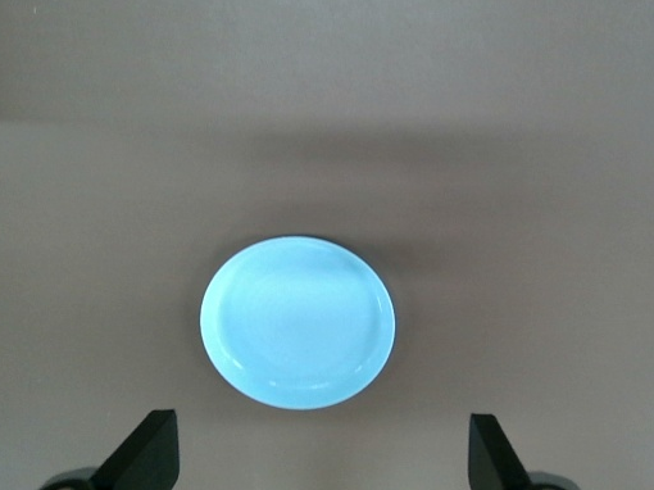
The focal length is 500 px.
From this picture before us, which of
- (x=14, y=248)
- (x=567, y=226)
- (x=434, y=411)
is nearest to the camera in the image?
(x=567, y=226)

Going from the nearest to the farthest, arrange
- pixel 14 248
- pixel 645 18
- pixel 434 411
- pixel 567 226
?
1. pixel 645 18
2. pixel 567 226
3. pixel 14 248
4. pixel 434 411

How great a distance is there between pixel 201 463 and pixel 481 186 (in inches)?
16.74

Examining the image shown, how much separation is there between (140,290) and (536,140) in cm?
39.5

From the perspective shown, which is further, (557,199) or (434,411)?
(434,411)

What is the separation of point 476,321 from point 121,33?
0.41m

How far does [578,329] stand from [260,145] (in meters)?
0.36

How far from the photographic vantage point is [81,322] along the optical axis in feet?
1.66

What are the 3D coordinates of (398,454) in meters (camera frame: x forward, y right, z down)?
(0.547, 0.080, 0.234)

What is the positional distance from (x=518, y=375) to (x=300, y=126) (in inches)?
13.20

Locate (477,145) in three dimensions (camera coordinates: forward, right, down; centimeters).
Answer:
(42.9, 13.3, -8.8)

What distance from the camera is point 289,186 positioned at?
0.45 meters

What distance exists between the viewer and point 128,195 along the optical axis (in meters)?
0.46

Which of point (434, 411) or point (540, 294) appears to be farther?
point (434, 411)

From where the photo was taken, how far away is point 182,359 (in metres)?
0.52

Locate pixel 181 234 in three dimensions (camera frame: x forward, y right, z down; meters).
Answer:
(0.470, -0.134, -0.010)

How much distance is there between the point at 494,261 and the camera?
46.5 centimetres

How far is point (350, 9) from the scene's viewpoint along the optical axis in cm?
39.8

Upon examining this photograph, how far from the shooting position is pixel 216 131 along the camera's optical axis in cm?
43.6

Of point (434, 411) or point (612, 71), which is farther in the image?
point (434, 411)

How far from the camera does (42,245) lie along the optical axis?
0.48 meters

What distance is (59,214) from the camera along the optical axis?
46.9 centimetres

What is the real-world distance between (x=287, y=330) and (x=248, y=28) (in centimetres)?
27.7
